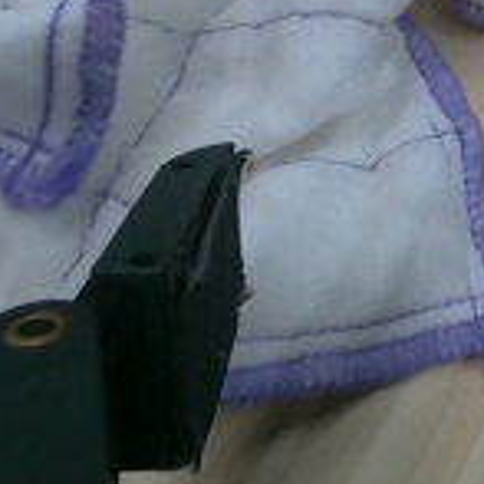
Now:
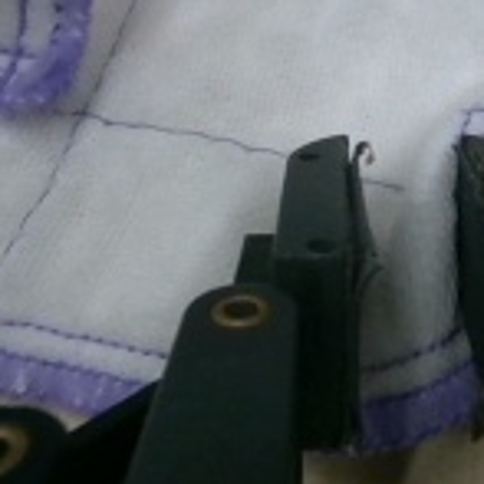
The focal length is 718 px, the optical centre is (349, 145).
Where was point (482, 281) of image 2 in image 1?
on the gripper
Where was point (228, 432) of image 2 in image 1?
on the gripper
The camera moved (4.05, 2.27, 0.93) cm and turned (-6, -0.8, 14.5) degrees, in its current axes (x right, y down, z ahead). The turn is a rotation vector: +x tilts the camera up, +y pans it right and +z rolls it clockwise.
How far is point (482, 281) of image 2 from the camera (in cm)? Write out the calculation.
In image 1: it moves with the camera, so can't triangulate
Depth ~ 8.2 cm
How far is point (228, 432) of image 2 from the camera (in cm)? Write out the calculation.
In image 1: it moves with the camera, so can't triangulate
Depth ~ 5.3 cm
